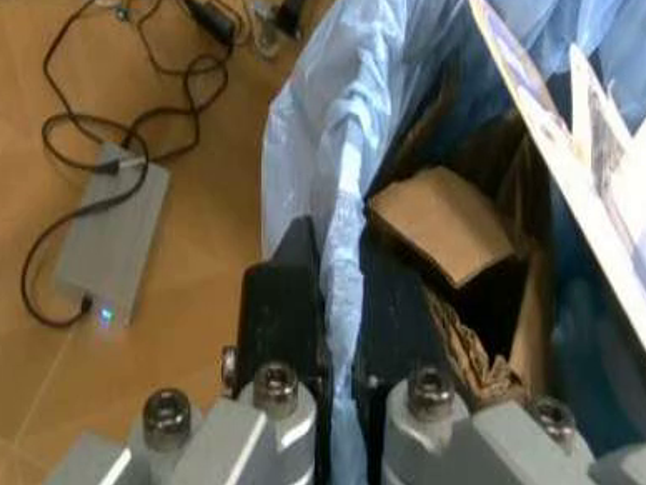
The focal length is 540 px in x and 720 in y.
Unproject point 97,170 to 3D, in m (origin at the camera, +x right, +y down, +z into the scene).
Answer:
(-0.412, -0.098, 0.955)

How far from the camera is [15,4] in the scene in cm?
109.9

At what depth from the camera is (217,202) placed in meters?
1.106

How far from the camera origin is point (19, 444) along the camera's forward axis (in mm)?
742

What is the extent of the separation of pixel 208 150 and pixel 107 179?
0.256 m

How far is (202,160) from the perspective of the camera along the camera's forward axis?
1.140m

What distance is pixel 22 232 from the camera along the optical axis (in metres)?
0.882

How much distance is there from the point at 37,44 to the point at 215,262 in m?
0.515

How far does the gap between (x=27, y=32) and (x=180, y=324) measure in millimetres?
585

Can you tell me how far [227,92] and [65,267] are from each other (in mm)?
547

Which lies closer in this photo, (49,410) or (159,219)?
(49,410)

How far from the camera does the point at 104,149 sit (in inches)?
38.94

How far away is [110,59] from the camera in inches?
45.30

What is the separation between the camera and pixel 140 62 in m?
1.185

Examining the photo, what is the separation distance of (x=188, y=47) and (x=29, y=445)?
789 mm

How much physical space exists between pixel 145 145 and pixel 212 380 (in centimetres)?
40.5

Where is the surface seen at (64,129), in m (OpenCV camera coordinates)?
(-0.505, -0.165, 1.015)

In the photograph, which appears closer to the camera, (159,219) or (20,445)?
(20,445)

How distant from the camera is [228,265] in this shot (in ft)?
3.443

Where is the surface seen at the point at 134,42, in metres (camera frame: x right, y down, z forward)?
(-0.432, -0.341, 1.203)
